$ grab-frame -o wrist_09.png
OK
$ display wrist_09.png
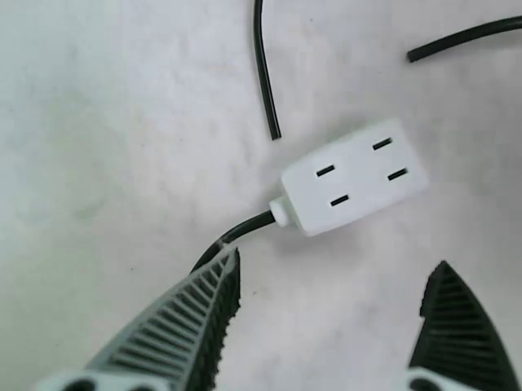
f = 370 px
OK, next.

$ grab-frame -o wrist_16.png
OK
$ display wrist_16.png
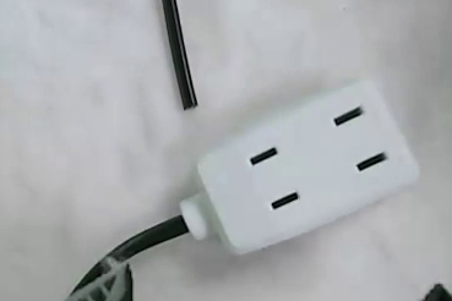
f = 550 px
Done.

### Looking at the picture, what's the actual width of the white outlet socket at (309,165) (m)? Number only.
0.029

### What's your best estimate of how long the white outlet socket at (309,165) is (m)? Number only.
0.055

